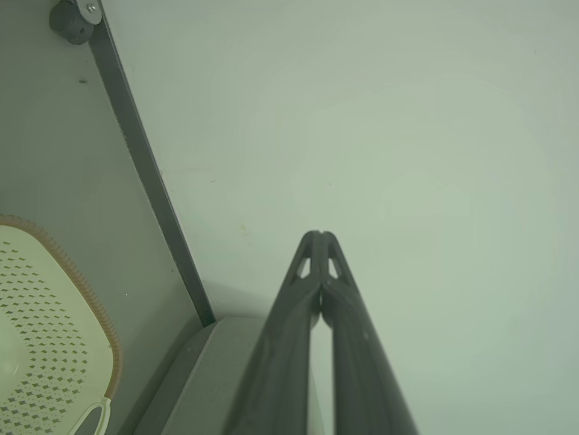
In three-dimensional space, how far apart are the basket near (19, 313) and the spot at (377, 283)? A rough figure will do.
=> approximately 67 centimetres
I want to know how far the basket near (19, 313) is from the camera. A rough figure will do.
=> approximately 41 centimetres
In this photo, does the spot at (377, 283) lie less than 40 centimetres from the point the shot was taken from? Write 1 for yes and 0 for no.
=> 0
Range to the spot at (394, 249)? A rough figure will do.
=> approximately 66 centimetres
At what distance from the camera does the spot at (482, 379) appear? A rough figure will do.
=> approximately 79 centimetres
Depth to the spot at (566, 228), please. A rough figure will do.
=> approximately 54 centimetres
Is the spot at (158, 52) more remote from the camera than the spot at (163, 380)? Write 1 for yes and 0 for no.
=> 0
